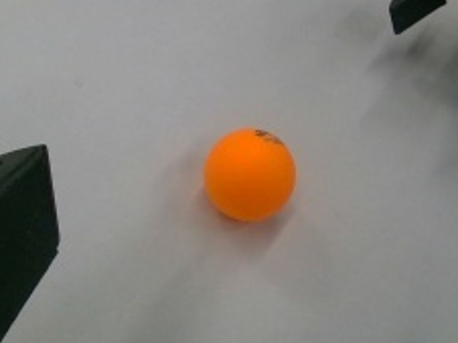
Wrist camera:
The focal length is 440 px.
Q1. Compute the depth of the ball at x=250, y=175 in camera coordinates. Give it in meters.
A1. approx. 0.177 m

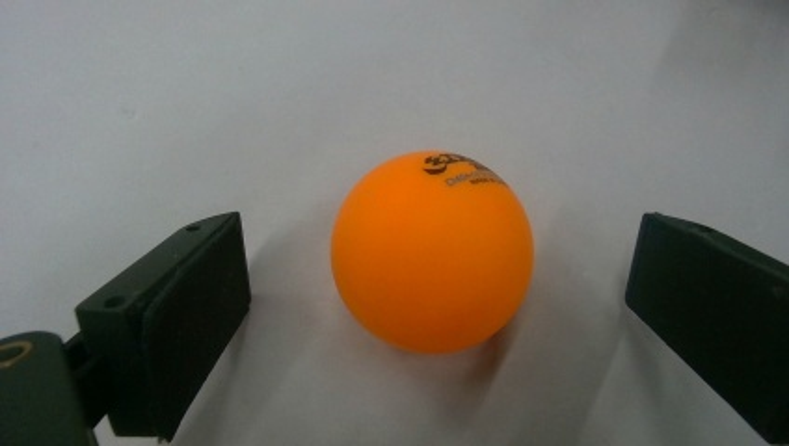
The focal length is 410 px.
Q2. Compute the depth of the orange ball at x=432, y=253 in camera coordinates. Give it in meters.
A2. approx. 0.066 m

